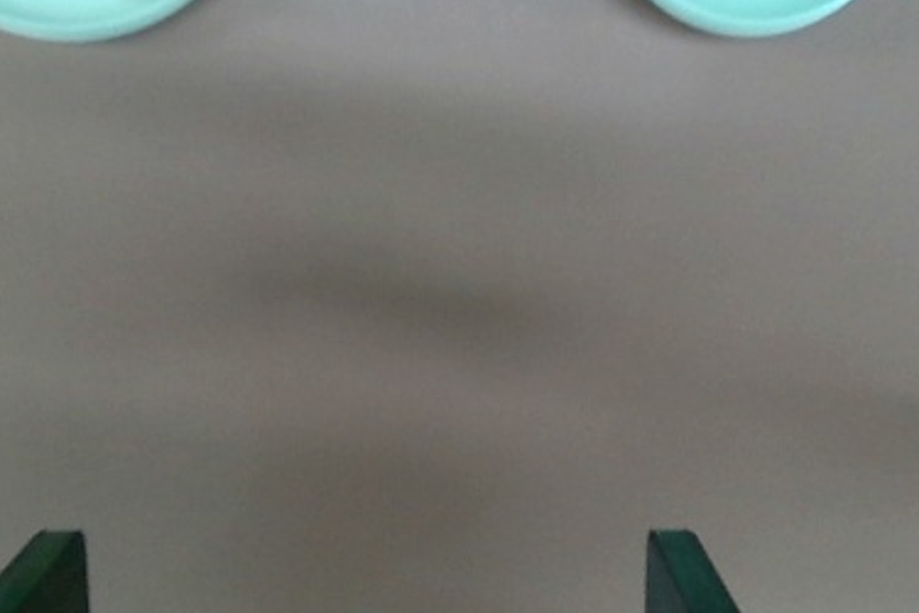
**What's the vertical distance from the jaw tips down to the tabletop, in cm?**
about 33.0 cm

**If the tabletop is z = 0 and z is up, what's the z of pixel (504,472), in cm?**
about 0.0 cm

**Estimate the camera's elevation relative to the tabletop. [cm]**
about 47.5 cm

